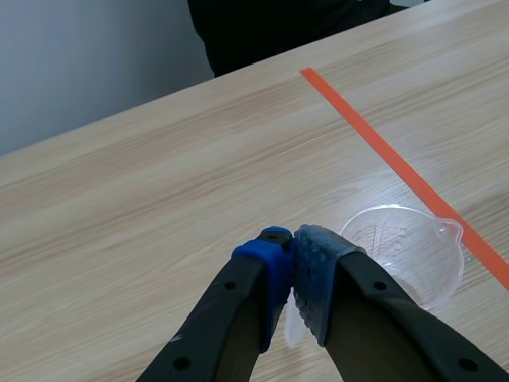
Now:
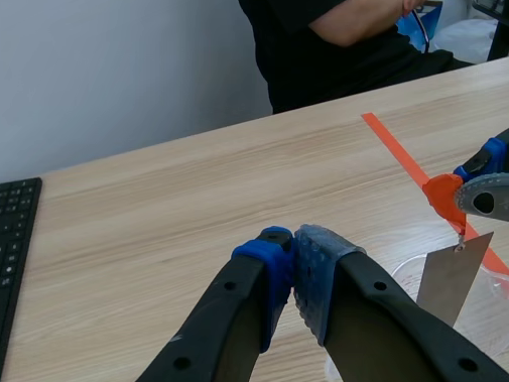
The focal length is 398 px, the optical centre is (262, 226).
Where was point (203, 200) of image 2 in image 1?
[144, 178]
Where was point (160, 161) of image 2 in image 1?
[94, 142]
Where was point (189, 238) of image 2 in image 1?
[134, 220]
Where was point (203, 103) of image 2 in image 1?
[138, 74]
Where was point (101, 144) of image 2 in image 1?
[30, 130]
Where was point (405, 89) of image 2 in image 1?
[343, 39]
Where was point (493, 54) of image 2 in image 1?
out of view
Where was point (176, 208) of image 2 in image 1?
[117, 189]
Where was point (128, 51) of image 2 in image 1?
[43, 24]
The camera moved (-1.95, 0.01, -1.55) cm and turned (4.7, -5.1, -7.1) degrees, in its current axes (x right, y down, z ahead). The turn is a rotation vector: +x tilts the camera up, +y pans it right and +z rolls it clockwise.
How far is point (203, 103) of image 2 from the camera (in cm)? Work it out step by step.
Same point in image 1: (138, 74)
Lens distortion: small
With the camera's turn undone = (138, 74) rotated by (-4.7, 5.1, 7.1) degrees = (195, 102)
Parallax in x = 195 - 203 = -8 px, too small to triangulate
Estimated depth ≈ 104.1 cm
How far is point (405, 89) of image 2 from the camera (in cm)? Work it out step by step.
Same point in image 1: (343, 39)
Lens distortion: small
With the camera's turn undone = (343, 39) rotated by (-4.7, 5.1, 7.1) degrees = (398, 87)
Parallax in x = 398 - 405 = -7 px, too small to triangulate
Estimated depth ≈ 67.2 cm
